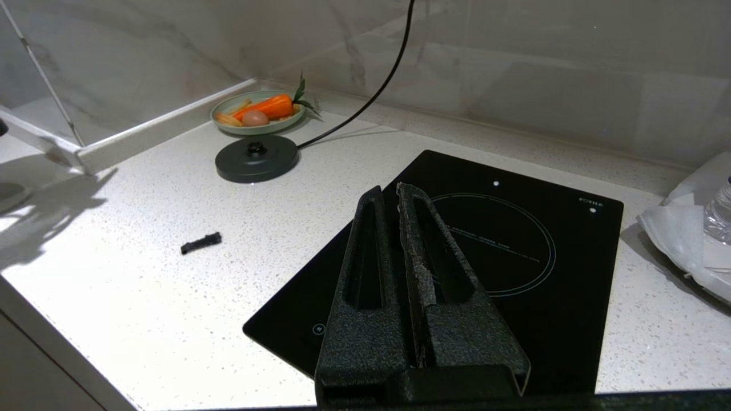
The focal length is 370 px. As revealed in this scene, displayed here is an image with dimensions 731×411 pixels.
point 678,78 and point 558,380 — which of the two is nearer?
point 558,380

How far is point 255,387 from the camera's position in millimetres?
330

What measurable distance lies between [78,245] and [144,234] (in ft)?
0.27

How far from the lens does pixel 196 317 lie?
1.286 ft

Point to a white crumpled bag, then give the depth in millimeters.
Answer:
(685,240), 399 millimeters

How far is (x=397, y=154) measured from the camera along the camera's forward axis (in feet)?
2.08

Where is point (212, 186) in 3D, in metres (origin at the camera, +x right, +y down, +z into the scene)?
(-0.246, -0.039, 0.584)

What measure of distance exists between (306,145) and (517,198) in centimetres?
37.3

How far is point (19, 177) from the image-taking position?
61.7 centimetres

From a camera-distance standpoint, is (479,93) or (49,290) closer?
(49,290)

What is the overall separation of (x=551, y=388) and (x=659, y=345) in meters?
0.12

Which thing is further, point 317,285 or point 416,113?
point 416,113

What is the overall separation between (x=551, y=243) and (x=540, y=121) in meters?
0.23

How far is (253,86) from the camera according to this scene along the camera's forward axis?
0.84m

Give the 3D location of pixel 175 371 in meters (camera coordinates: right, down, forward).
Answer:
(-0.180, 0.152, 0.345)

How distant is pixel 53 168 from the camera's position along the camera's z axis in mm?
640

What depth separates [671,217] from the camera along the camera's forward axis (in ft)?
1.39

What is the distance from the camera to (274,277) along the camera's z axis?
1.413 feet
